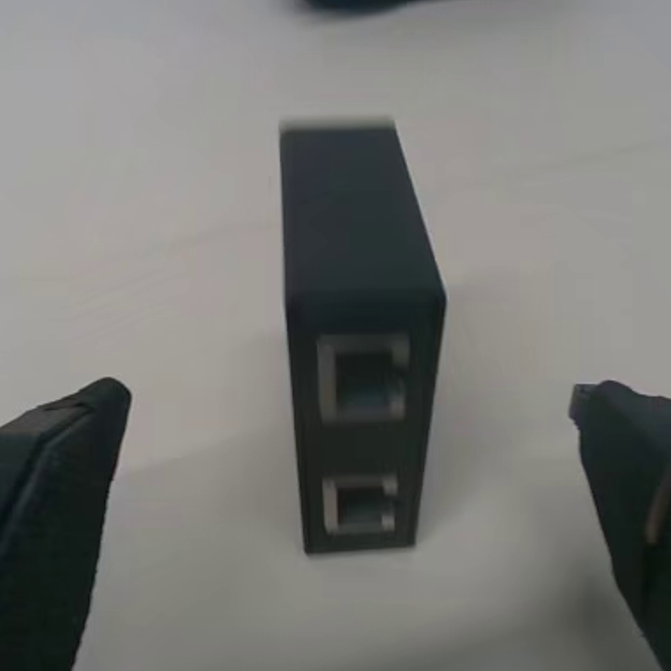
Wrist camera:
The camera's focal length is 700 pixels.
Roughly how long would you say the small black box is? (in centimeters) I'd guess 7.2 cm.
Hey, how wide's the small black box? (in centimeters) It's about 1.9 cm across.
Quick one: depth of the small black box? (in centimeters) About 8.7 cm from the camera.
